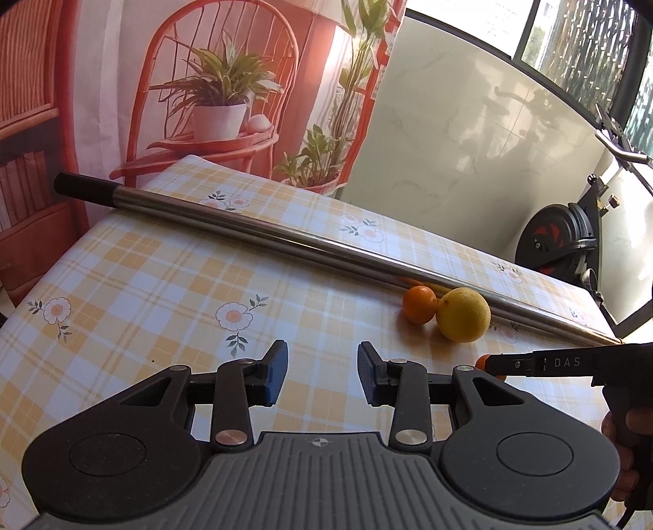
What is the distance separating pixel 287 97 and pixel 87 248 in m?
0.624

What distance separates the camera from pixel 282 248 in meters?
0.315

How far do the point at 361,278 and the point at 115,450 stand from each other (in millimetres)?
300

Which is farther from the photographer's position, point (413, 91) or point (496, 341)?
point (413, 91)

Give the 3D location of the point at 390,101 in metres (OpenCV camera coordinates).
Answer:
(0.294, -0.736, 1.115)

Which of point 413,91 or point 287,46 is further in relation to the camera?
point 413,91

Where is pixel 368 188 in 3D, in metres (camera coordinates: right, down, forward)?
(0.222, -0.404, 1.374)

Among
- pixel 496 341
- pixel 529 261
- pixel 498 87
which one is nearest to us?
pixel 496 341

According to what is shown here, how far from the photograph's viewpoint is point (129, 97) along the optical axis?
0.373 metres

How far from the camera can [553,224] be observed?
42.27 inches

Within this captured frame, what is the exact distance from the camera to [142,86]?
0.378m

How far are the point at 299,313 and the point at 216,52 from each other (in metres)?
0.525

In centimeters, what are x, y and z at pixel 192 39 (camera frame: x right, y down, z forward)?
(-22.9, -42.0, 38.4)

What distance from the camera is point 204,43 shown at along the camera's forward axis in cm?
40.9

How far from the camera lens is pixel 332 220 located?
40.9 cm

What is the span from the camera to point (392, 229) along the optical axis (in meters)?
0.440

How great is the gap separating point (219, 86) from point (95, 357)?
0.553 metres

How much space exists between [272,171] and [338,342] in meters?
0.694

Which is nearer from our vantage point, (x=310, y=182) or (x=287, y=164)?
(x=287, y=164)

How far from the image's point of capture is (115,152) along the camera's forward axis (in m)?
0.417

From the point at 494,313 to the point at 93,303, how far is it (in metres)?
0.429

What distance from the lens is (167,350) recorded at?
20.7cm

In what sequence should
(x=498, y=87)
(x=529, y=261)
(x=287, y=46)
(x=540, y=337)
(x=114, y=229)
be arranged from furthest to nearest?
(x=529, y=261), (x=498, y=87), (x=287, y=46), (x=540, y=337), (x=114, y=229)
